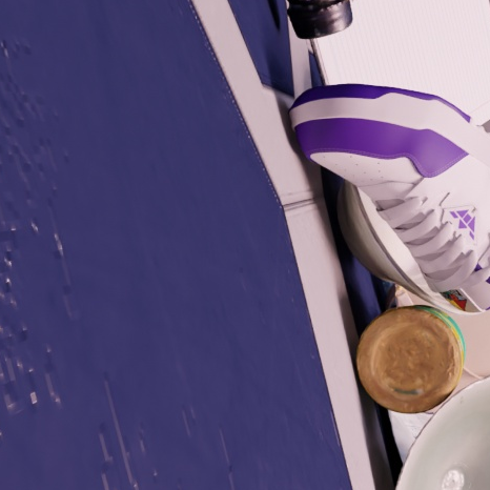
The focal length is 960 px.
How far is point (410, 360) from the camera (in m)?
0.664
